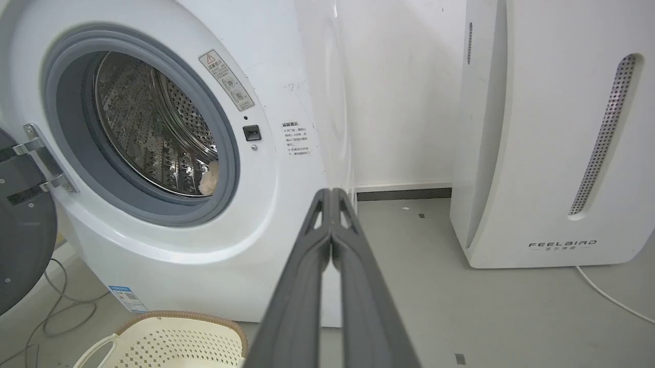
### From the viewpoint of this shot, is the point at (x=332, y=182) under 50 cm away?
yes

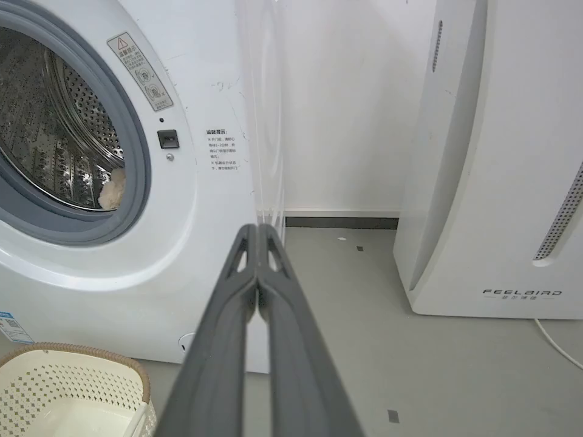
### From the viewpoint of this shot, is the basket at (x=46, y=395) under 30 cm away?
no

